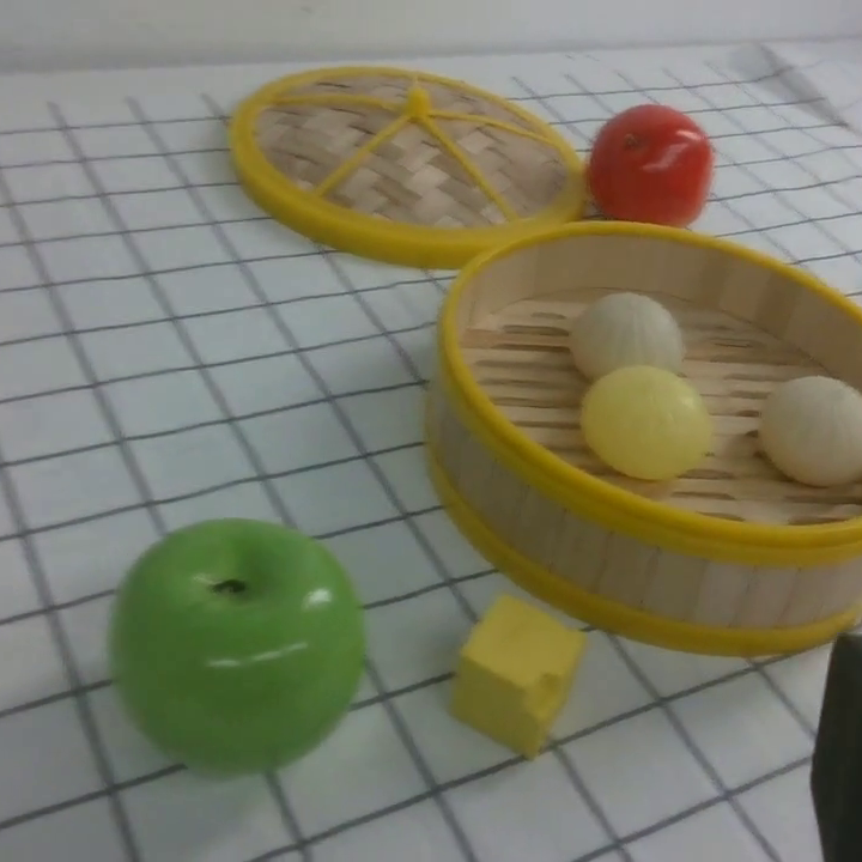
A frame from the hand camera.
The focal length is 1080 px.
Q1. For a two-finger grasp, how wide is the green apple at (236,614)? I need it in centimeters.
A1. That'd be about 7.7 centimeters.

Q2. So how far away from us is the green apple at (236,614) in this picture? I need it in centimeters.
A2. Estimated at 32.2 centimeters.

